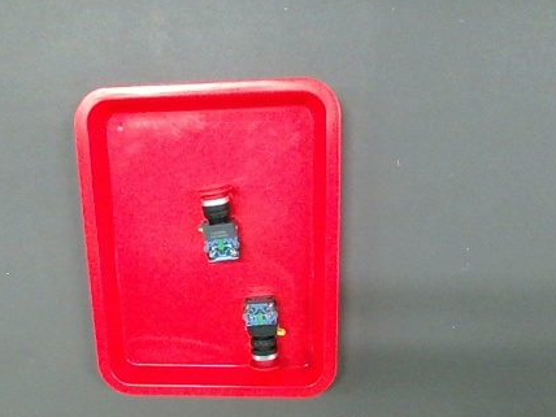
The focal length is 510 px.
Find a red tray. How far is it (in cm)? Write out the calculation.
Pixel: (143, 205)
Edges: (209, 85), (209, 395)
Apparent size = 395 - 85 = 310 px
Actual size ≈ 33.1 cm
Depth = focal length * actual size / apparent size = 510 * 33.1 / 310 = 54.5 cm
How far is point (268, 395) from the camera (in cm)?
55.7
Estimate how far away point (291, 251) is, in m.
0.544
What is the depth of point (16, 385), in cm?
61.5
